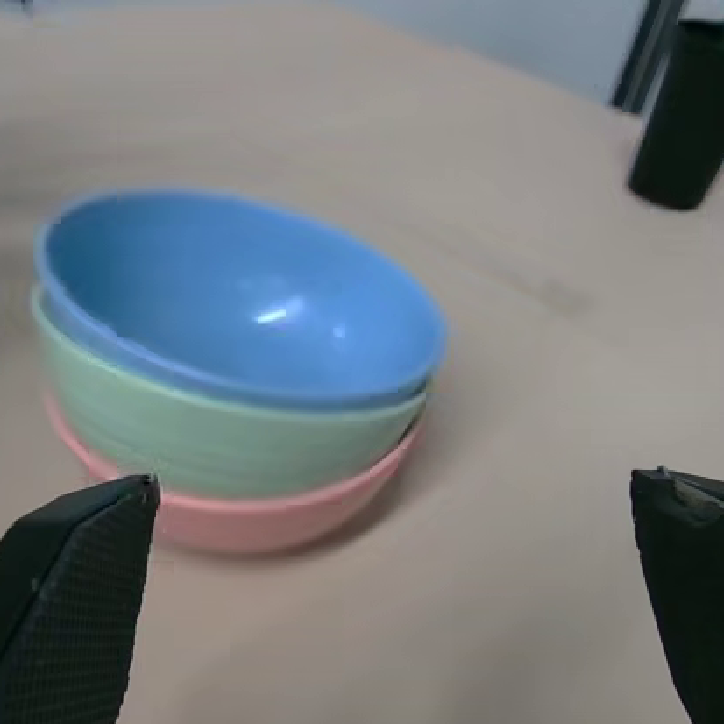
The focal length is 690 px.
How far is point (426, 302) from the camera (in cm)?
25.5
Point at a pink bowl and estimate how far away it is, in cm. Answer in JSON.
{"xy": [255, 518], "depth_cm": 20.7}
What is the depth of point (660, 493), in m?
0.09
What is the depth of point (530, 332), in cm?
37.5
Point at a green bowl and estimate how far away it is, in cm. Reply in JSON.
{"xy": [202, 428], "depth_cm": 19.0}
